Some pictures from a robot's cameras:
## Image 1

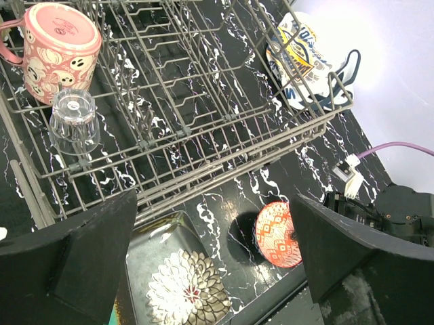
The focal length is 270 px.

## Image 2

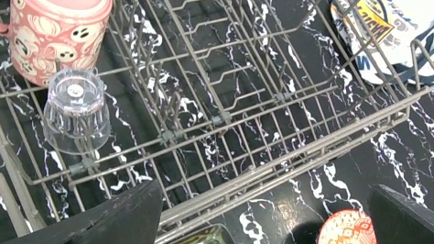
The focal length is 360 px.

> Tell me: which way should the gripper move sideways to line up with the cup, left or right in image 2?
left
